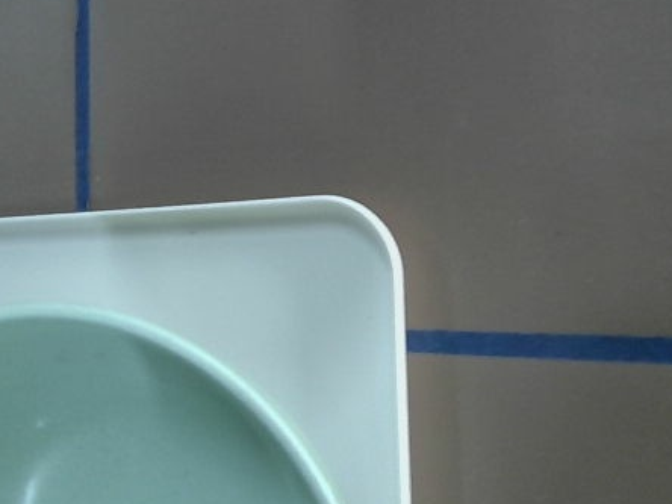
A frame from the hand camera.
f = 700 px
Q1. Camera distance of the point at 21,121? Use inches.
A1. 15.3 in

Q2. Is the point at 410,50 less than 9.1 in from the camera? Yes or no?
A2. no

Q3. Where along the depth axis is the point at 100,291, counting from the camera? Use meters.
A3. 0.358 m

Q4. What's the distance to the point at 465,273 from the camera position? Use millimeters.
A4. 287 mm

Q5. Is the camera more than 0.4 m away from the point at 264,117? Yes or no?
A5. no

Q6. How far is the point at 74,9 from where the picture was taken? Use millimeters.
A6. 375 mm

